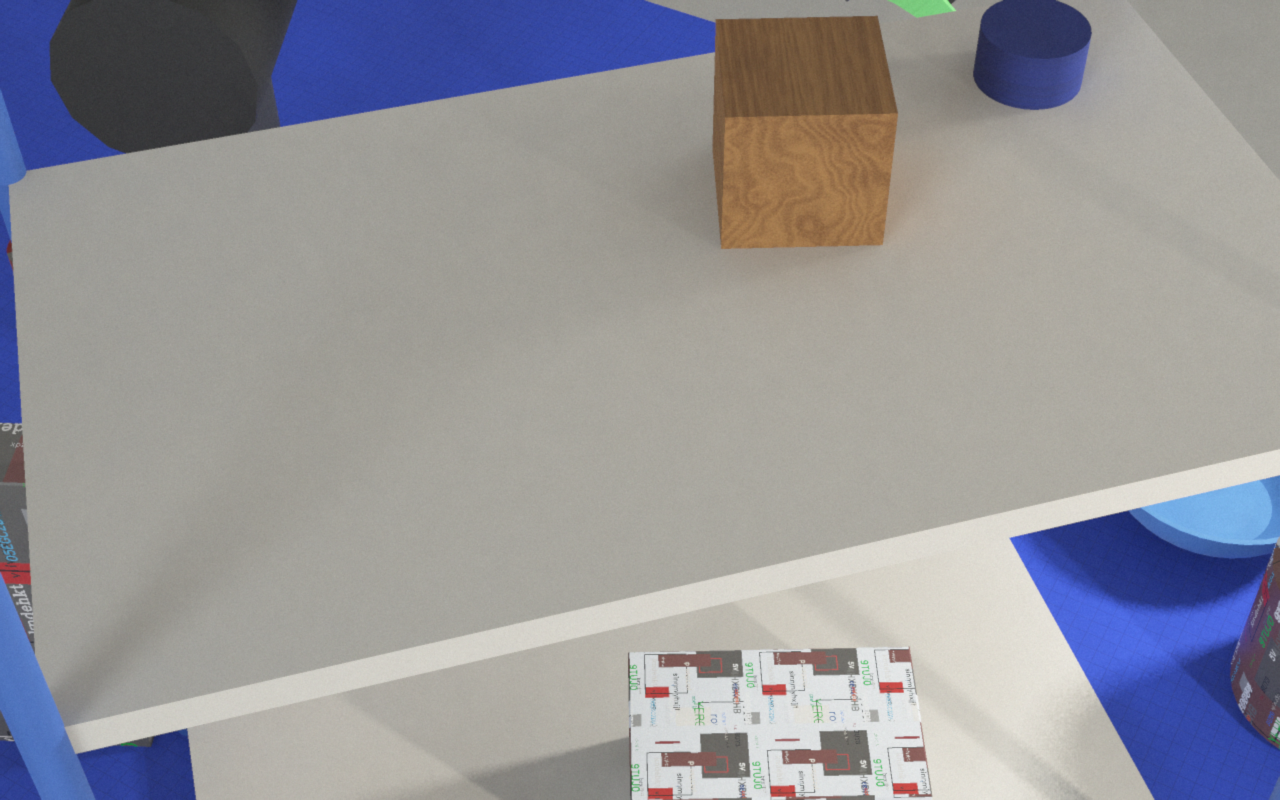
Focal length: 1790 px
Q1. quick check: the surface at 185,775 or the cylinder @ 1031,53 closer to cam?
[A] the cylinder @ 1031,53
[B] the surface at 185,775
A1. [A]

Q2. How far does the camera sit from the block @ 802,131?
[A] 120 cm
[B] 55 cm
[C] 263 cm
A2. [B]

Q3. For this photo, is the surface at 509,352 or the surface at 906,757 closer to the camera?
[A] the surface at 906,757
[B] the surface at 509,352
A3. [B]

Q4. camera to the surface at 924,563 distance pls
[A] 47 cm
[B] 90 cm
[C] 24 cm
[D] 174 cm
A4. [B]

